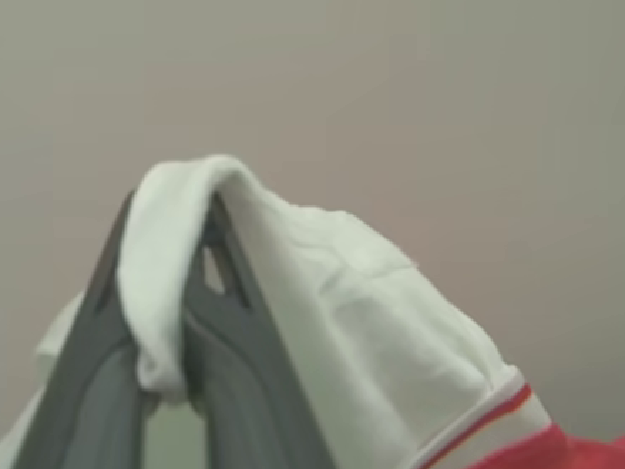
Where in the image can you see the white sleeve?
[372, 354]

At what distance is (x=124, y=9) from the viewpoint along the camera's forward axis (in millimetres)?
341

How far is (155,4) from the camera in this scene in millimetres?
346

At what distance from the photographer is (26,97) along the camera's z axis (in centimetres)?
34.1

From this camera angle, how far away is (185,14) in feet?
1.17
